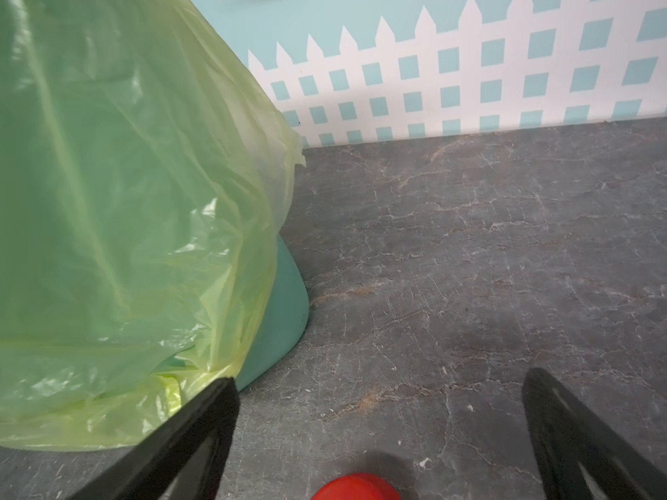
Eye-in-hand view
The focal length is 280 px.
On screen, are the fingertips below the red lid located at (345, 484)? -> no
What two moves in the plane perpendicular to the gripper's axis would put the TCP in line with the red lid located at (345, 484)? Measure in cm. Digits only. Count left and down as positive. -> 1.8, 11.4
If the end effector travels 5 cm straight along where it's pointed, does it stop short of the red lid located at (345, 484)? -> no
